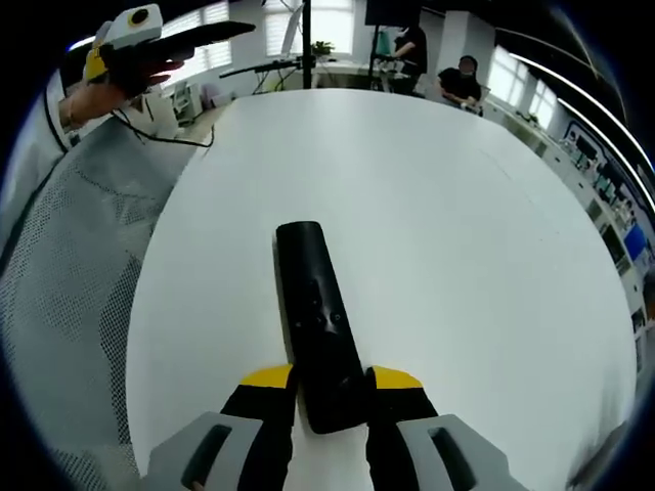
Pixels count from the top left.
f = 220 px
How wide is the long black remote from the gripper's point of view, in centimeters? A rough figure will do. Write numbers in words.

Four centimetres.

